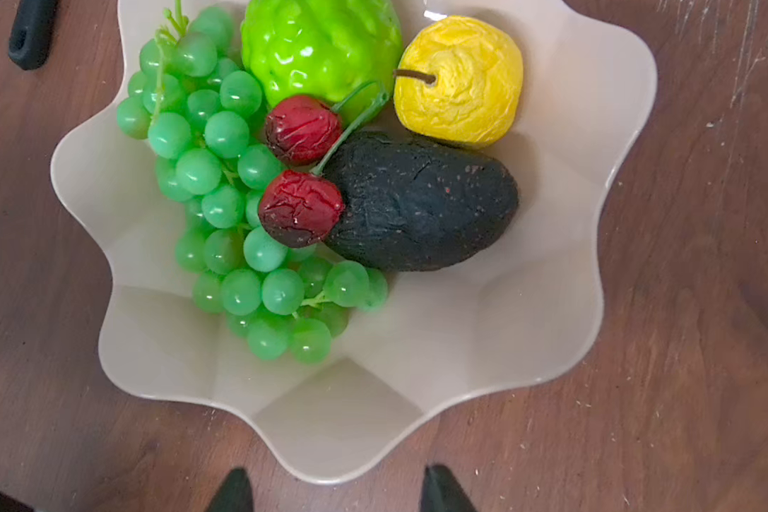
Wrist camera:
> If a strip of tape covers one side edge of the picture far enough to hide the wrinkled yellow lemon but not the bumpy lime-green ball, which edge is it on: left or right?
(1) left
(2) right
2
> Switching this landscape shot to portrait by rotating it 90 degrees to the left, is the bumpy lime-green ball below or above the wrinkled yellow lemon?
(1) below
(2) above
1
